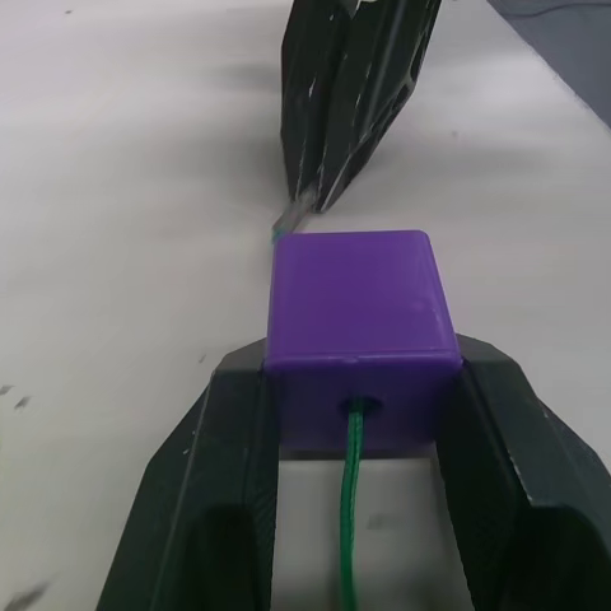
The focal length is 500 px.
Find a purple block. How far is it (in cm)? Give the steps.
Position in the image: (362, 312)
Edges: (267, 347), (458, 342)
Size in pixels = √((458 - 267)² + (347 - 342)²) = 191 px
Physical size ≈ 2.9 cm
Distance from the camera = focal length × physical size / size in pixels = 500 × 2.9 / 191 = 7.6 cm
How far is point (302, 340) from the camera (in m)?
0.077
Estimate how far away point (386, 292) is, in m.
0.083
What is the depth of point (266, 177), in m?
0.150
